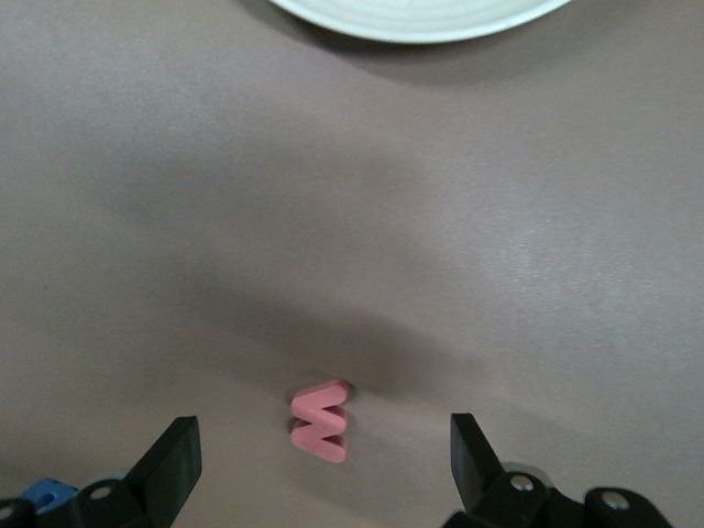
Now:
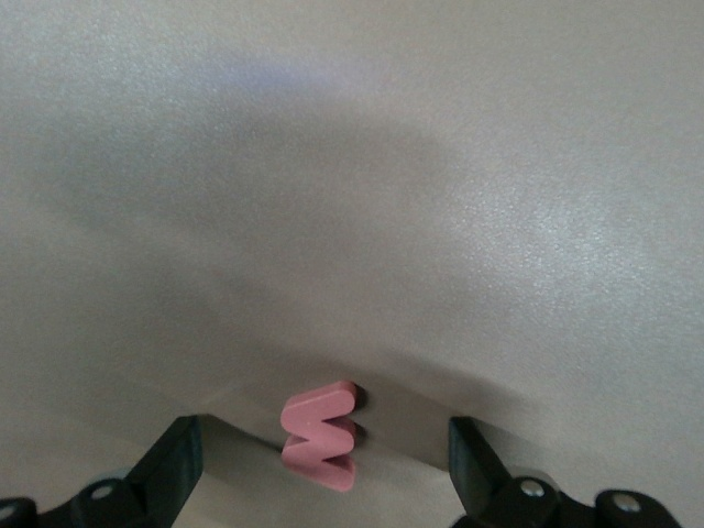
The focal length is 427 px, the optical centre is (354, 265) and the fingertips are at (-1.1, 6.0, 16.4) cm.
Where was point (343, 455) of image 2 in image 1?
[337, 436]
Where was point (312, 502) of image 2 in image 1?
[312, 470]
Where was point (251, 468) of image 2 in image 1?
[266, 444]
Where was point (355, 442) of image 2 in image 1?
[347, 425]
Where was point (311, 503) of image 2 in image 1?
[311, 471]
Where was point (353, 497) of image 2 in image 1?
[345, 467]
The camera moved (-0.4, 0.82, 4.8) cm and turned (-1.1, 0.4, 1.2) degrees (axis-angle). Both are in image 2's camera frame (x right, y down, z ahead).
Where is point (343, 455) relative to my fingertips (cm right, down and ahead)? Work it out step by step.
Same point in image 1: (337, 436)
Lens distortion: small
Without the rotation = (337, 436) rotated by (1.1, -0.4, -1.2) degrees = (338, 427)
Parallax in y = 427 - 455 = -28 px
Pixels from centre = 427 - 265 = 162 px
Depth = (focal length * move down - pixels from centre * move ahead) / parallax = (427 * 0.82 - 162 * 4.8) / (-28) = (350.14 - 777.6) / (-28) = -427.46 / (-28) = 15.3 cm
Right of the camera = (x - centre x) * depth / focal length = (343 - 354) * 15.3 / 427 = -0.4 cm
Down from the camera = (y - centre y) * depth / focal length = (455 - 265) * 15.3 / 427 = 6.8 cm
From the fingertips = (right, down, depth) - fingertips = (-0.4, 6.8, 15.3) - (-1.1, 6.0, 16.4) = (0.7, 0.8, -1.1) cm
Between the fingers? yes
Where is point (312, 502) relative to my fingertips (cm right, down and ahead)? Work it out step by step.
Same point in image 1: (312, 470)
Lens distortion: small
Without the rotation = (312, 470) rotated by (1.1, -0.4, -1.2) degrees = (314, 461)
Parallax in y = 461 - 502 = -41 px
Pixels from centre = 461 - 265 = 196 px
Depth = (focal length * move down - pixels from centre * move ahead) / parallax = (427 * 0.82 - 196 * 4.8) / (-41) = (350.14 - 940.8) / (-41) = -590.66 / (-41) = 14.4 cm
Right of the camera = (x - centre x) * depth / focal length = (312 - 354) * 14.4 / 427 = -1.4 cm
Down from the camera = (y - centre y) * depth / focal length = (502 - 265) * 14.4 / 427 = 8.0 cm
From the fingertips = (right, down, depth) - fingertips = (-1.4, 8.0, 14.4) - (-1.1, 6.0, 16.4) = (-0.3, 2.0, -2.0) cm
Between the fingers? no
